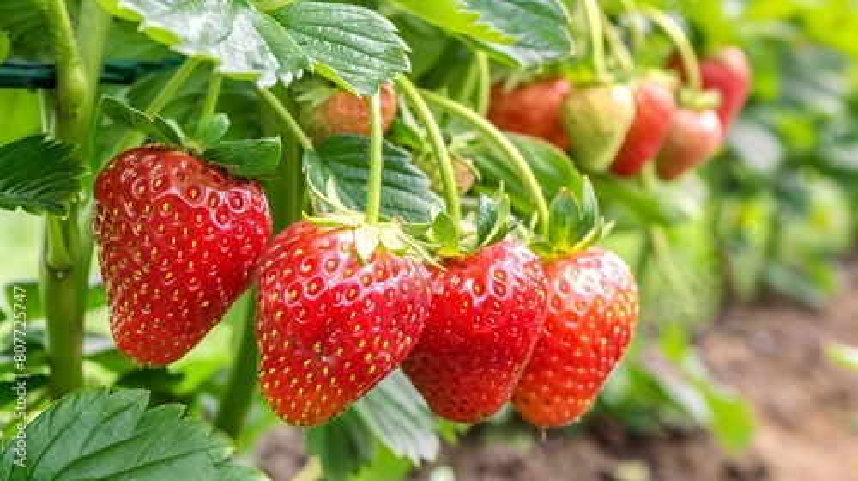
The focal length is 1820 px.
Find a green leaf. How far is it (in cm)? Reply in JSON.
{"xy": [356, 176], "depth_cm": 39.1}
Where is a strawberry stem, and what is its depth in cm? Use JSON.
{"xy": [436, 148], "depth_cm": 37.2}
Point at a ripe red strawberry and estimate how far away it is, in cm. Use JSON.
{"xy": [174, 248], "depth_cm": 35.9}
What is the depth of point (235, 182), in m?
0.364
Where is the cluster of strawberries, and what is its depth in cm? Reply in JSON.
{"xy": [357, 298], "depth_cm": 35.1}
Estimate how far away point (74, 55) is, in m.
0.370
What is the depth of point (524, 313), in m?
0.377
